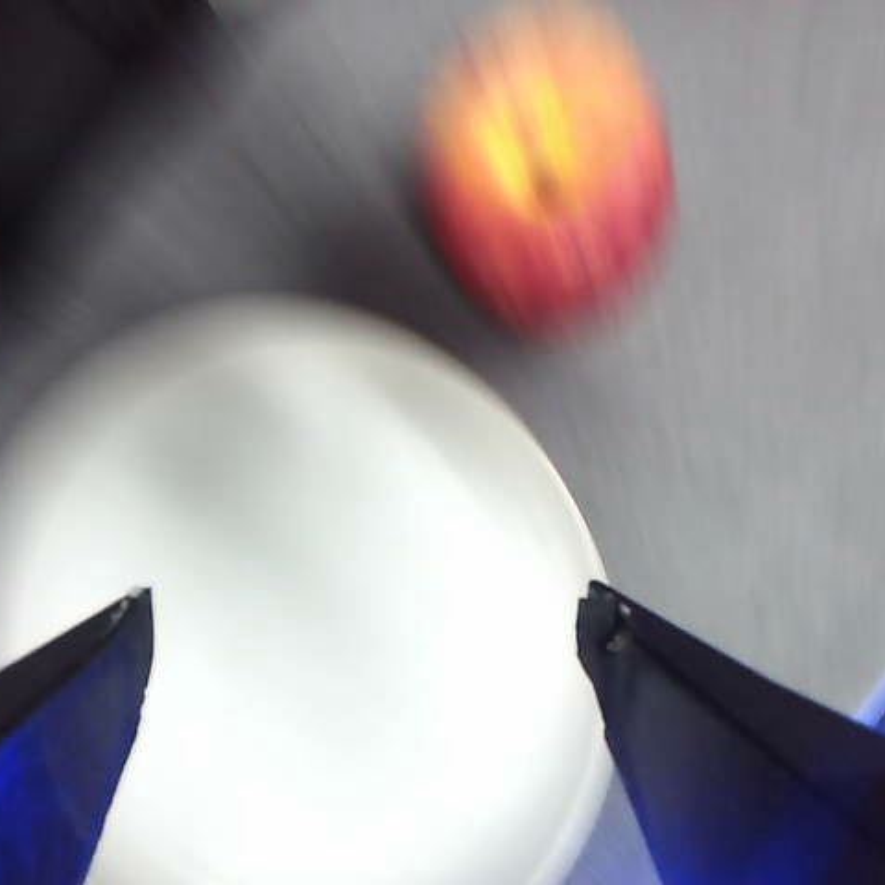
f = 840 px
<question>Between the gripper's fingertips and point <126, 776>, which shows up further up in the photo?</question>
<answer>the gripper's fingertips</answer>
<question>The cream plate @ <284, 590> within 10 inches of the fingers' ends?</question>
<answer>yes</answer>
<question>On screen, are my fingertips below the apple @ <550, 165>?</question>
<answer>yes</answer>
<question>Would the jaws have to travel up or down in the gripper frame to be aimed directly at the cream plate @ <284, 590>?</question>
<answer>down</answer>
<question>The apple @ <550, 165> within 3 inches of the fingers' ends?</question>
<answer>no</answer>
